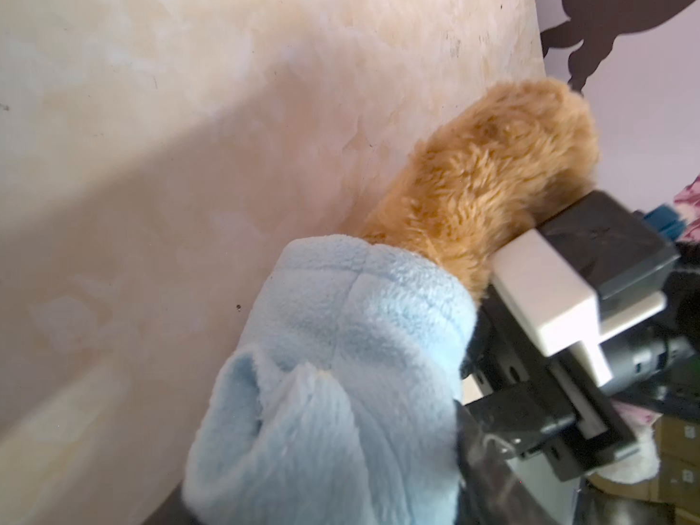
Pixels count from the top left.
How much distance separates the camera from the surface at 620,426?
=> The surface at 620,426 sits 5.7in from the camera.
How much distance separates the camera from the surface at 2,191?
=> The surface at 2,191 sits 3.7in from the camera.
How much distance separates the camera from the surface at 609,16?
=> The surface at 609,16 sits 17.1in from the camera.
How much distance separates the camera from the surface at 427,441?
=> The surface at 427,441 sits 2.8in from the camera.
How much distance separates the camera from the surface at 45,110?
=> The surface at 45,110 sits 3.8in from the camera.
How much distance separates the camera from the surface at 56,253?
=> The surface at 56,253 sits 4.1in from the camera.
